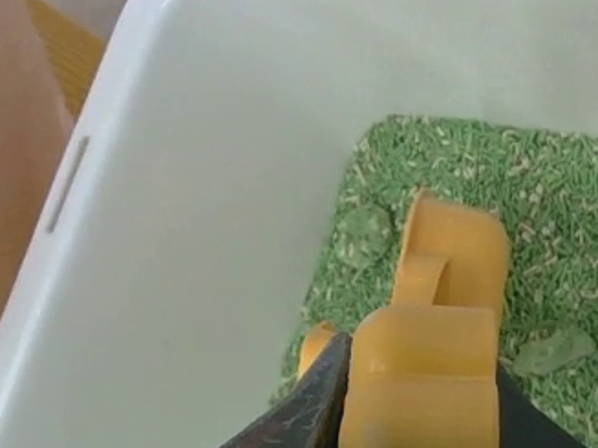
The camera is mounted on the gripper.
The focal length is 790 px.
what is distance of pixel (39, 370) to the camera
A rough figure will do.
Approx. 12 inches
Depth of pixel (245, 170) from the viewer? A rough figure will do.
Approx. 14 inches
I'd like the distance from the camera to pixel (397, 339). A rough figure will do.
Approx. 4 inches
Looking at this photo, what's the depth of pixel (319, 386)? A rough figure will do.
Approx. 5 inches
